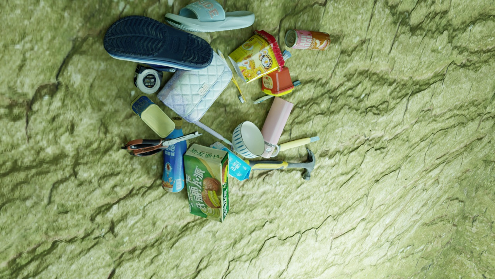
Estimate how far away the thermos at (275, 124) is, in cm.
116.5
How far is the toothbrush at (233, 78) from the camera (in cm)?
103.7
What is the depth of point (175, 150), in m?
0.965
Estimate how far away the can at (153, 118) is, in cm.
91.5
